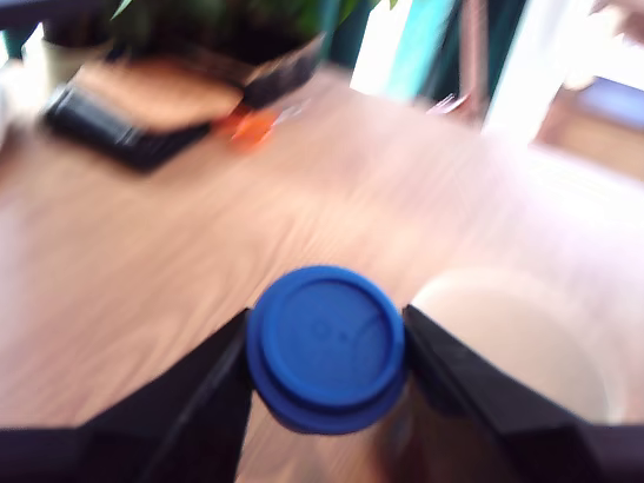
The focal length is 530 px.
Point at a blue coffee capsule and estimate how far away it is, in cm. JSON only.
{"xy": [325, 346], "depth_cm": 10.6}
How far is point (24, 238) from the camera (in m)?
0.332
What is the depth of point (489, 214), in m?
0.418
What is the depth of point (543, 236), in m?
0.406
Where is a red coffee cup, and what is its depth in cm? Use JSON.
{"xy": [525, 346], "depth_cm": 24.5}
